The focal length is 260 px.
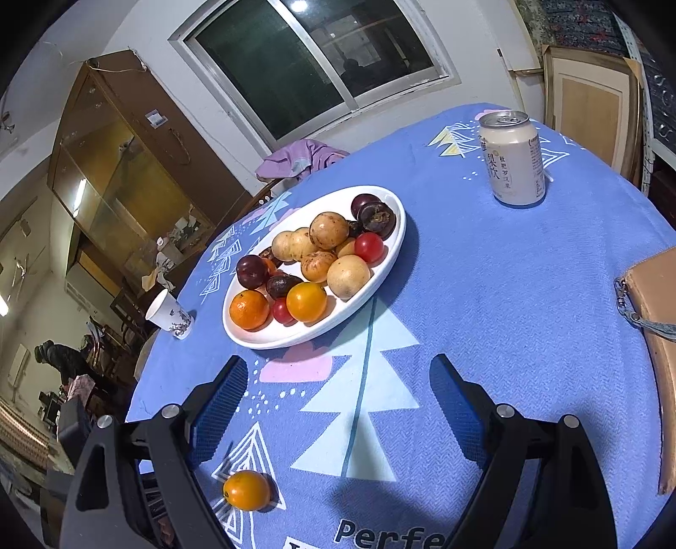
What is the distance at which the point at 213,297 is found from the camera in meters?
0.46

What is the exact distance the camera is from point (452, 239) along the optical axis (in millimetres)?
239

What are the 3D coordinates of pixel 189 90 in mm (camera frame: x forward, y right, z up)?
(970, -853, 1124)

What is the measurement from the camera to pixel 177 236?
5.150 ft

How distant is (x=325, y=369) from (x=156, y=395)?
363 millimetres

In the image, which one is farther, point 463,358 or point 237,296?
point 237,296

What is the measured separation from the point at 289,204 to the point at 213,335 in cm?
31.7

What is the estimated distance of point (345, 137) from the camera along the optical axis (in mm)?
1221

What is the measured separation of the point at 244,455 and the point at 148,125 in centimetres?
145.7

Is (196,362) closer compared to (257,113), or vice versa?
(196,362)

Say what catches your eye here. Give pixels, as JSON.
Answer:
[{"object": "brown pouch", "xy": [659, 338]}]

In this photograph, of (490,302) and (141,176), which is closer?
(490,302)

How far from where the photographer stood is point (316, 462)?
16.5 centimetres

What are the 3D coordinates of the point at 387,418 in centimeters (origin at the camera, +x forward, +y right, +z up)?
(16.3, 3.3, -9.1)

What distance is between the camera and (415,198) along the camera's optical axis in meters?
0.32

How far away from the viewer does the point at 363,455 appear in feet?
0.50

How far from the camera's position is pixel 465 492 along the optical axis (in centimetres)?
10.2

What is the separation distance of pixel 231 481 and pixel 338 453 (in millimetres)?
90
